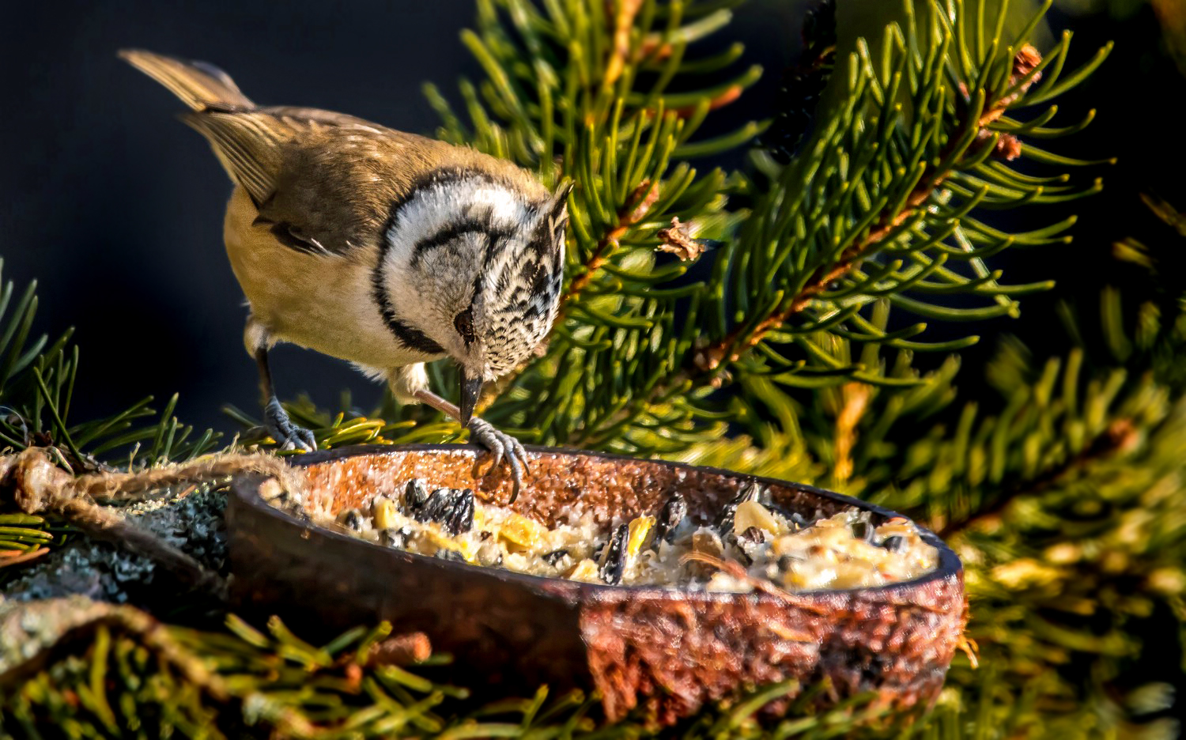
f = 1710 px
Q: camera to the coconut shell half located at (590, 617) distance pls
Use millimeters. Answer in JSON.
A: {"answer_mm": 250}
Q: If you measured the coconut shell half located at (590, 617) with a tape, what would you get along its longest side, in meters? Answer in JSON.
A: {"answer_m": 0.110}
